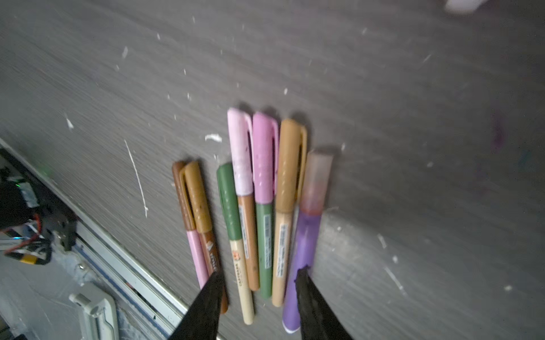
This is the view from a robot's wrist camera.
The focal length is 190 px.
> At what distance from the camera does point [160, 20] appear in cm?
15.1
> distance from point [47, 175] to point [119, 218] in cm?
15.7
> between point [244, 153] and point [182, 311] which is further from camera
point [182, 311]
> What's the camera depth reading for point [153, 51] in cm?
15.9
